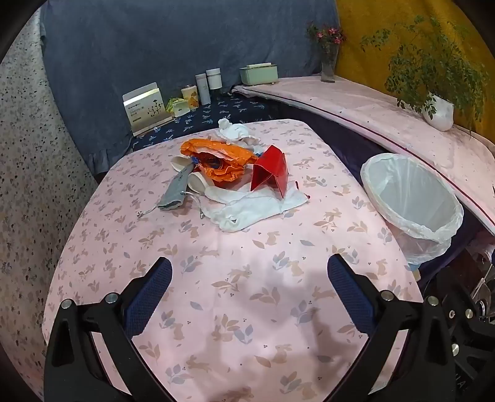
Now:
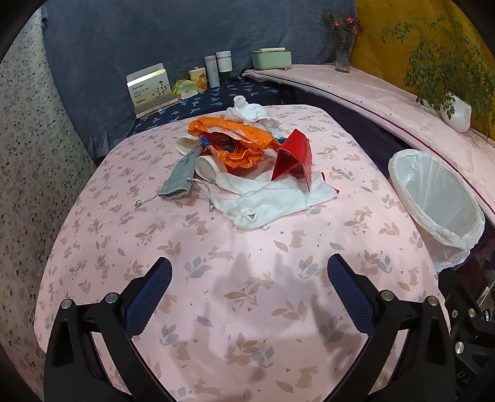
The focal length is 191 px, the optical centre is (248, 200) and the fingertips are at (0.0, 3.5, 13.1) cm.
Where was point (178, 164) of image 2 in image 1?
[174, 180]
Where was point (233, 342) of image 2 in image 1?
[219, 322]
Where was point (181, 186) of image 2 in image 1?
[177, 198]
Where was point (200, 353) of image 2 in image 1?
[192, 332]
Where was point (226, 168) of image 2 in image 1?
[213, 182]
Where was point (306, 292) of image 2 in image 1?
[279, 280]
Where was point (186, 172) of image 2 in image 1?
[180, 186]
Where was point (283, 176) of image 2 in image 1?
[260, 187]
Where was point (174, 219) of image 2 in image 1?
[171, 226]
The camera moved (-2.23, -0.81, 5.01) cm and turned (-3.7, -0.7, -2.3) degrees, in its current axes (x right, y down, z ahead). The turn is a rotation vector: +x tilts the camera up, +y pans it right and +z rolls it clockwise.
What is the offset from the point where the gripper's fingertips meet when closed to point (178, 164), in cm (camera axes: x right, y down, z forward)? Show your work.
Match in image 1: (174, 180)
Lens distortion: small
With the camera's turn undone = (174, 180) rotated by (3.7, 0.7, 2.3) degrees = (177, 165)
Disparity in x = 177 - 178 = -1 px, too small to triangulate
Estimated depth ≈ 31.9 cm
Right of the camera ≈ -12.4 cm
Down from the camera ≈ -6.5 cm
Offset = (right, down, depth) - fingertips = (-12.4, -6.5, 31.9) - (0.0, 3.5, 13.1) = (-12.4, -10.0, 18.8) cm
Is that point where the fingertips would close? no
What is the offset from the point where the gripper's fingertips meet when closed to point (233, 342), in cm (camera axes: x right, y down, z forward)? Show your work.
Match in image 1: (219, 322)
Lens distortion: too large to triangulate
Estimated depth ≈ 14.3 cm
Right of the camera ≈ -1.4 cm
Down from the camera ≈ 13.4 cm
Offset = (right, down, depth) - fingertips = (-1.4, 13.4, 14.3) - (0.0, 3.5, 13.1) = (-1.4, 9.9, 1.2) cm
Is that point where the fingertips would close? no
